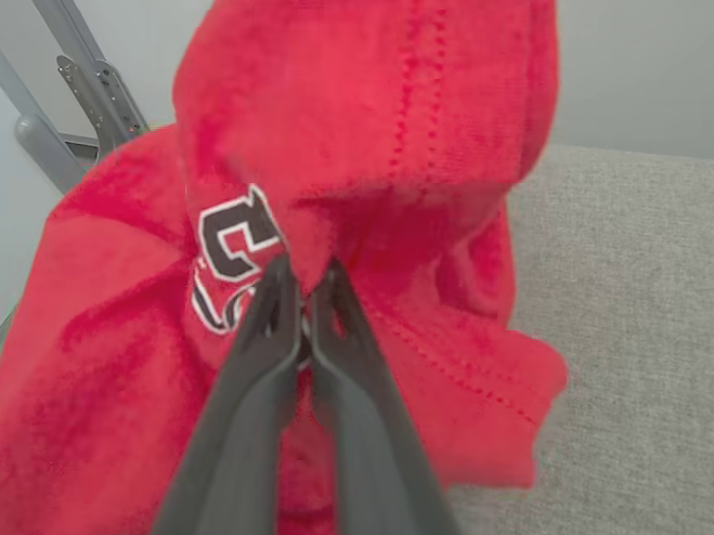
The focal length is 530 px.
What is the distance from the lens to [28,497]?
10.9 cm

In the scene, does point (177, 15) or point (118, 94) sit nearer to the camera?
point (177, 15)

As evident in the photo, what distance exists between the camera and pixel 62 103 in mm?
629

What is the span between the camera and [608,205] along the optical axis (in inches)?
9.54

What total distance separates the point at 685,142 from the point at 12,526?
0.599m

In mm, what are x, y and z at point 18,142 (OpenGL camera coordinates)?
(-394, 146, -566)

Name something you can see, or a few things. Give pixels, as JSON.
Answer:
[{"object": "garment", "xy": [355, 67]}]

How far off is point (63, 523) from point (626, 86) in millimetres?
547

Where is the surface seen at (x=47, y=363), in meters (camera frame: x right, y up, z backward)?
(-0.072, -0.023, -0.116)

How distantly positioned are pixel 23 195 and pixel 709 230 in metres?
0.651

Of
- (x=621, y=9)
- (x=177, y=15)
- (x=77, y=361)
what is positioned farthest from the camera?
(x=177, y=15)

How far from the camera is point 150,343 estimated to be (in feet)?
0.446

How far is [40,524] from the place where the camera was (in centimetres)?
11.1

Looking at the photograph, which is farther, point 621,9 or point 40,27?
point 40,27

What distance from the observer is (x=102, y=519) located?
117mm

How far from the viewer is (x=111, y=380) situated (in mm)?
127

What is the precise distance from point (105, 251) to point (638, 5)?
0.478 meters

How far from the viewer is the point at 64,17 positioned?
1.919ft
